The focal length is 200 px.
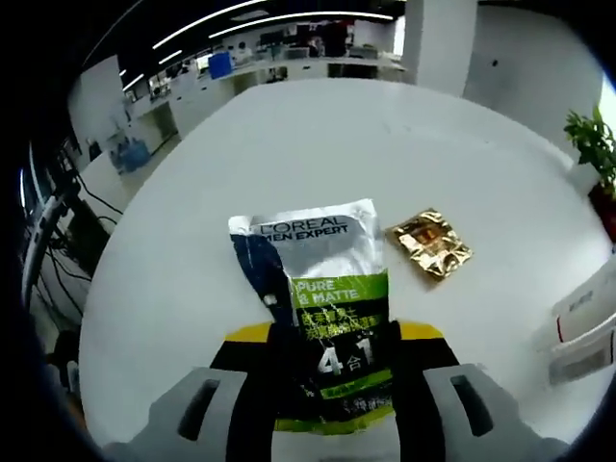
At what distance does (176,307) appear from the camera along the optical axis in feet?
0.41

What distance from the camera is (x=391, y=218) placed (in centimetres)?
17.6

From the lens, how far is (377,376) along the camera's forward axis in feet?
0.29

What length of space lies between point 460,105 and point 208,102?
7.848ft

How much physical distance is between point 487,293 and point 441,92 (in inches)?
35.06

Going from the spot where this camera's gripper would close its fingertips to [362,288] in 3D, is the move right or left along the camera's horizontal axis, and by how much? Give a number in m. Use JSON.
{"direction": "right", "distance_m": 0.023}

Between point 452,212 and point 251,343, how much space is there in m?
0.20

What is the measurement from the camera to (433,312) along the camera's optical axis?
123 mm

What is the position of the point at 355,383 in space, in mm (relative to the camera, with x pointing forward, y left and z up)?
(87, -15, -78)

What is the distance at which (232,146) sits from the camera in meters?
0.28

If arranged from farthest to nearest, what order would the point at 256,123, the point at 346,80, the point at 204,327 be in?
the point at 346,80 → the point at 256,123 → the point at 204,327

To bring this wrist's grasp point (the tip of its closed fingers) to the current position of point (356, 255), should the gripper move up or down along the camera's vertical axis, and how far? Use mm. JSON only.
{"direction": "up", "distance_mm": 38}

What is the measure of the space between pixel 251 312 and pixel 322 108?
1.317ft

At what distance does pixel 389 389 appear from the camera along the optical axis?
0.09 metres

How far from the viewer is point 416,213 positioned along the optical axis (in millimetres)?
179

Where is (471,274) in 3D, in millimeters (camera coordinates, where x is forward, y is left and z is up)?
(138, -120, -31)

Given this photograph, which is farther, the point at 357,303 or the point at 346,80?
the point at 346,80

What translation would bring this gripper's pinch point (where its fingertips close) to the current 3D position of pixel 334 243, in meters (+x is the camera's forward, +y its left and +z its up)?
(0.018, -0.008, 0.046)

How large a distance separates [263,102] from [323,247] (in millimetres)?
497

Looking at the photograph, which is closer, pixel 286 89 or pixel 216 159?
pixel 216 159

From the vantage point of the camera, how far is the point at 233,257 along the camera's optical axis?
0.508ft

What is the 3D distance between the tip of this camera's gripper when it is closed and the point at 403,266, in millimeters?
71

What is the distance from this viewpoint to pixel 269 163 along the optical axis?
0.24 meters

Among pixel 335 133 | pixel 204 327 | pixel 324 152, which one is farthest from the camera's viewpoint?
pixel 335 133

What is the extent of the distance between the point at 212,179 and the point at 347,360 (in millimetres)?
248

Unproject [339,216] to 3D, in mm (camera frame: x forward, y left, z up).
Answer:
(153, -9, 16)

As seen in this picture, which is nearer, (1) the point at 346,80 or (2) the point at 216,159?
(2) the point at 216,159
